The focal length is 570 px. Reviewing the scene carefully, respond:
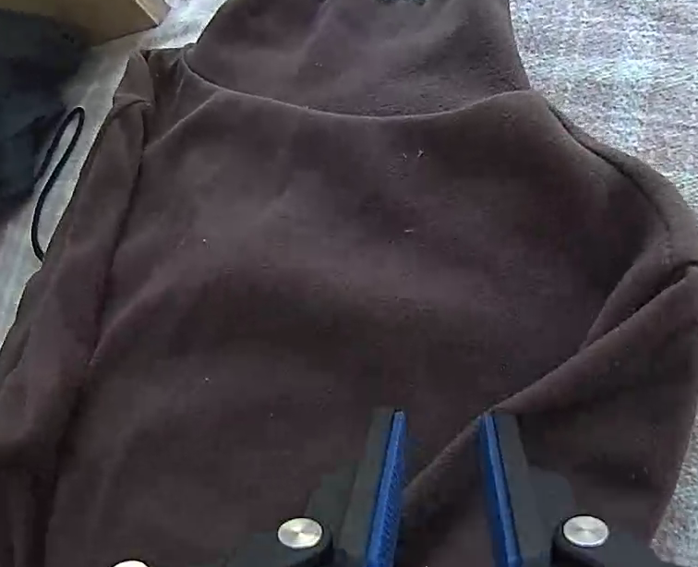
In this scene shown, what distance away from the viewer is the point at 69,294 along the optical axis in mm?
214

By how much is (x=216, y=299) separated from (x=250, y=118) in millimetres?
65

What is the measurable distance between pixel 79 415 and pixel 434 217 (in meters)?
0.156

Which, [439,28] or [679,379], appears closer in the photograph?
[679,379]

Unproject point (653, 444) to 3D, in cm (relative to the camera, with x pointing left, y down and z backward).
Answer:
(-6.1, 3.4, -10.2)

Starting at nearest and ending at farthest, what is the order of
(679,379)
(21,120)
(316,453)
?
(679,379)
(316,453)
(21,120)

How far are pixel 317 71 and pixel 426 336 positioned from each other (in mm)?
104

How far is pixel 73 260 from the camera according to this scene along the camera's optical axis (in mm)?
217

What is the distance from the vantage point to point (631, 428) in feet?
0.342

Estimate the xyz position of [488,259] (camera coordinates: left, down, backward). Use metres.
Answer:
(-0.034, -0.006, -0.135)

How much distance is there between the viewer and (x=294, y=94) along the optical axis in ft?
0.614

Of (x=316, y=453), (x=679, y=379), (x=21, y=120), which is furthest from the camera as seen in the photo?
(x=21, y=120)

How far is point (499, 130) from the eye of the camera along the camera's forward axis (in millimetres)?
135

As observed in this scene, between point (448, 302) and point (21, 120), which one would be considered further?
point (21, 120)

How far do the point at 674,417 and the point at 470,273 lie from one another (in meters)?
0.060

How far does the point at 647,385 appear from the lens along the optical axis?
0.104 meters

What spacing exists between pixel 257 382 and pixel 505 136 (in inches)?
3.80

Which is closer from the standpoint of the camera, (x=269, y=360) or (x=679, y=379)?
(x=679, y=379)

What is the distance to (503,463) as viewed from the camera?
94mm

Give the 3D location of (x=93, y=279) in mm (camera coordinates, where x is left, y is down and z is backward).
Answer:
(104, -1, -214)

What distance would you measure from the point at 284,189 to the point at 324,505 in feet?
0.361

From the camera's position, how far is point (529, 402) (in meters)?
0.114

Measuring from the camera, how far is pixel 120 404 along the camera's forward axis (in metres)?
0.189
